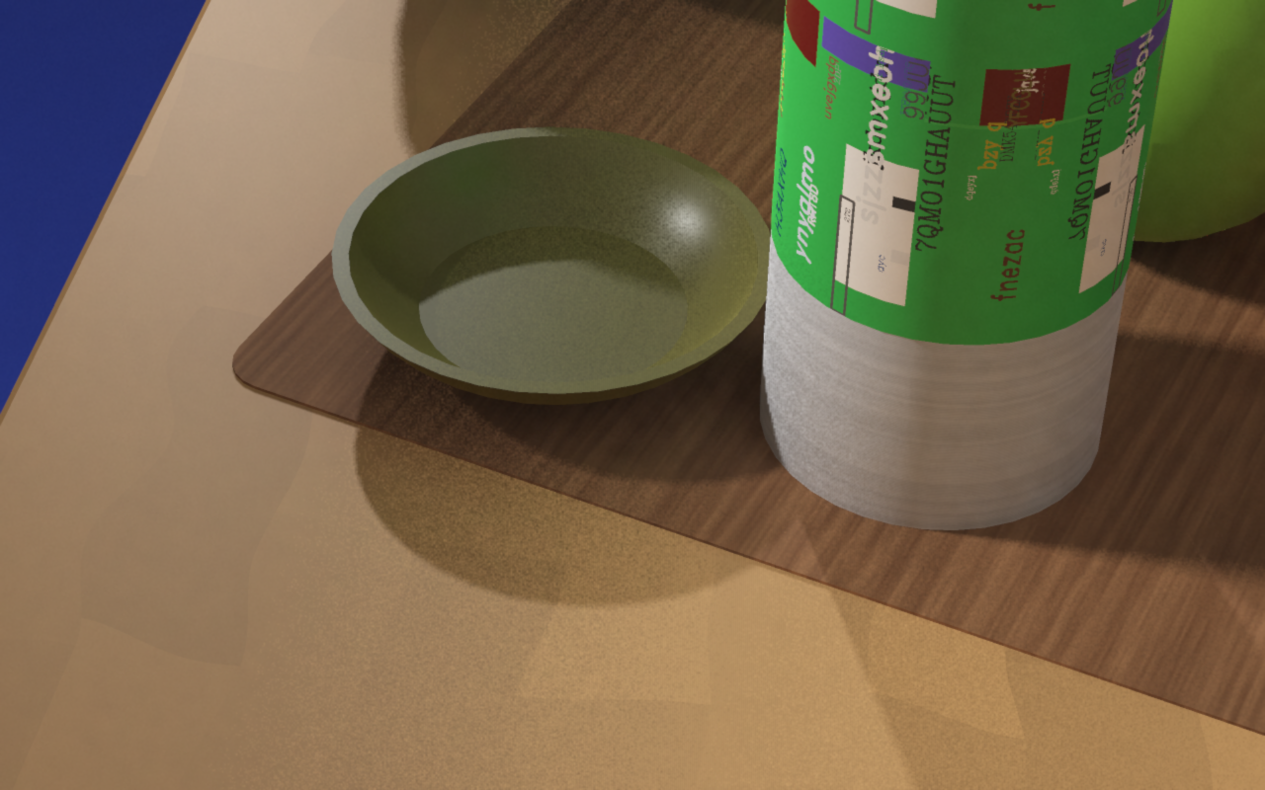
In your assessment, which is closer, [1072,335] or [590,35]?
[1072,335]

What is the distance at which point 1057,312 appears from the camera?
0.468 m

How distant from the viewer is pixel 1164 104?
515 mm

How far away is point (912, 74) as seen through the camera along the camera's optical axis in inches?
17.23

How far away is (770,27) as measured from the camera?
61.3 centimetres

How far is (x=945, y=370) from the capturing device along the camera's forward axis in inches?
18.54

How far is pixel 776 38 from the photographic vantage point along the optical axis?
0.609m

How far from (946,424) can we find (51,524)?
15.0 cm

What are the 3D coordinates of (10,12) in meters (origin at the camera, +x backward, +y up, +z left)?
(-2.350, 0.307, 0.499)

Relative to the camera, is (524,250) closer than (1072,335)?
No

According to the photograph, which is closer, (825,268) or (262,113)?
(825,268)

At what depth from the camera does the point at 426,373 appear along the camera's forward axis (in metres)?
0.502

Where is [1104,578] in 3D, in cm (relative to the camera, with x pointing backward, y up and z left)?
(-48.5, -3.0, -7.8)

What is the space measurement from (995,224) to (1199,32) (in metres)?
0.083

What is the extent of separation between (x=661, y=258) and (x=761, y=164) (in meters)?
0.042

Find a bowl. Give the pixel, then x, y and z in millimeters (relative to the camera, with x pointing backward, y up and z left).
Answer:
(552, 264), at (-541, 24, 15)

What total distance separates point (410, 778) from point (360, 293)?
103 millimetres

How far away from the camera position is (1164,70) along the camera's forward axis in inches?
20.21
